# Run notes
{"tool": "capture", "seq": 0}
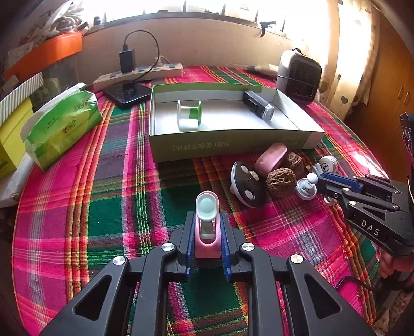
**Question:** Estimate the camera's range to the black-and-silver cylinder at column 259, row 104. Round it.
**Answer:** Roughly 0.23 m

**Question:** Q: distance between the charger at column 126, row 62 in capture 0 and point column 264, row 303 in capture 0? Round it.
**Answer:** Roughly 0.49 m

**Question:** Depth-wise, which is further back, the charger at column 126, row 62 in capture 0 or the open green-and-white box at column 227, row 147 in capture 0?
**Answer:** The charger

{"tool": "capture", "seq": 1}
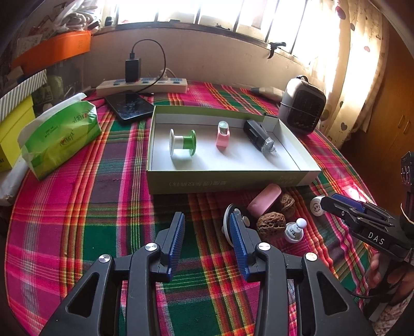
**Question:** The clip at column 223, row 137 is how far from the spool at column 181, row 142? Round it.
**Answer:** Roughly 0.07 m

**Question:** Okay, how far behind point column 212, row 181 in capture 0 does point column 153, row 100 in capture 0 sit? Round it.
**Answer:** Roughly 0.05 m

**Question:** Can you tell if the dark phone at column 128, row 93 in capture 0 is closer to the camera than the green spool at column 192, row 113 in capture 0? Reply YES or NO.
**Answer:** NO

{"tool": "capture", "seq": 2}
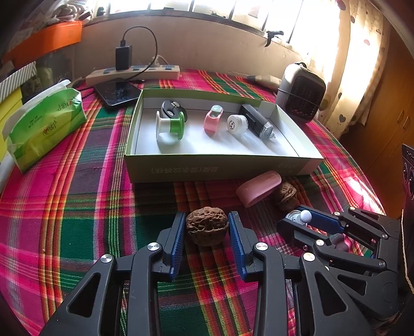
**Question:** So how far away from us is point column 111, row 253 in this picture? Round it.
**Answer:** Roughly 0.10 m

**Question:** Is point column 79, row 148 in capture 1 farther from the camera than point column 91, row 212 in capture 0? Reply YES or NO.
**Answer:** YES

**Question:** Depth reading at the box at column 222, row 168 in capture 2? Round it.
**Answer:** Roughly 0.15 m

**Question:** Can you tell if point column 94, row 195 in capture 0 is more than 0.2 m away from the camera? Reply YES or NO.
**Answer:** NO

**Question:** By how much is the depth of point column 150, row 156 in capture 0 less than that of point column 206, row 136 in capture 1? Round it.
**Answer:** 0.08 m

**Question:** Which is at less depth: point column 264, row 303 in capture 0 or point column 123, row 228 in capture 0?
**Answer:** Point column 264, row 303 in capture 0

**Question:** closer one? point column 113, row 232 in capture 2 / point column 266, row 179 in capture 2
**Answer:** Point column 113, row 232 in capture 2

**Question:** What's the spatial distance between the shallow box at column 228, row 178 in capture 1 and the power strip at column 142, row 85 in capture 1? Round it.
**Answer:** Roughly 0.34 m

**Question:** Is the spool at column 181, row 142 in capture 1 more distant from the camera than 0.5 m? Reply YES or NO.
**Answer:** NO

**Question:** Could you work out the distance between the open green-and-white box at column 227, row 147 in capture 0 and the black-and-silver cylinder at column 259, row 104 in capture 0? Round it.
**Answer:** Roughly 0.12 m

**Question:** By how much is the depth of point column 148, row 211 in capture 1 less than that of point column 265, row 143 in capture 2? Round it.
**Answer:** 0.08 m

